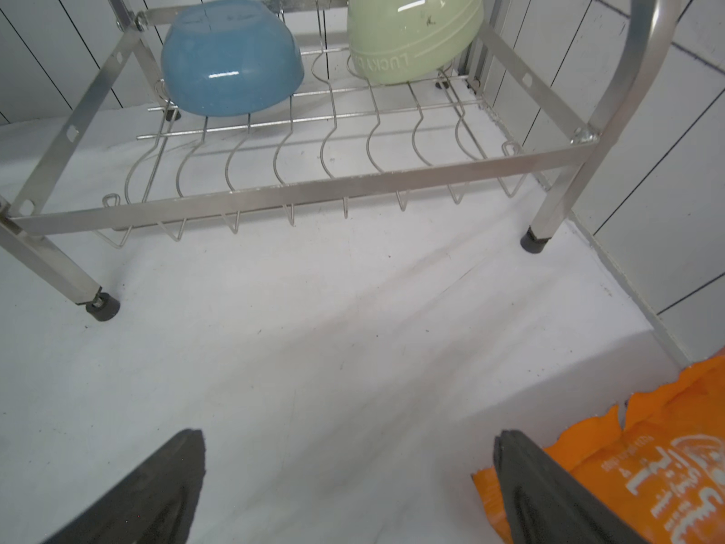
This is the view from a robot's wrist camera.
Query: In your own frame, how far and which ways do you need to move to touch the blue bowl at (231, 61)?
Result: 0.090 m left, then 0.117 m up, then 0.201 m forward
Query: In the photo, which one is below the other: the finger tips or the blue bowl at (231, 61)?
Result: the finger tips
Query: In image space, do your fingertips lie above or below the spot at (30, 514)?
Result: above
